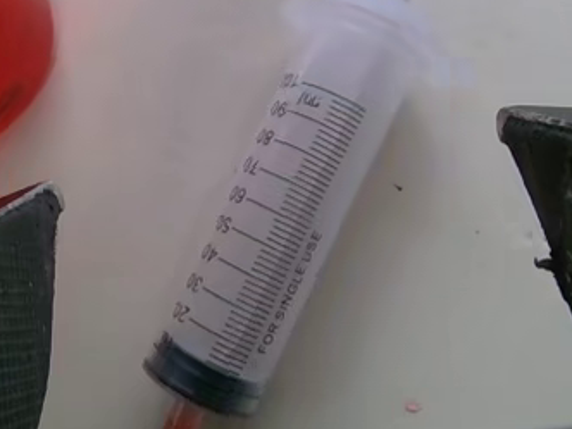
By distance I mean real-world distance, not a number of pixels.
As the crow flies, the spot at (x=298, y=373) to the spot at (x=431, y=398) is 36mm.
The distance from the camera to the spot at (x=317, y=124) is 176mm.
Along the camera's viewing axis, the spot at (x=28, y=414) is 79mm out.
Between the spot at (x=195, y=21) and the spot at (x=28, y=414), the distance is 159mm.
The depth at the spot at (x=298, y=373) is 198mm.
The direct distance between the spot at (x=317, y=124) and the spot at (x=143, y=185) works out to 62mm.
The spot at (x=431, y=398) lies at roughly 194mm from the camera.
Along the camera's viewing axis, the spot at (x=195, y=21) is 213mm out.
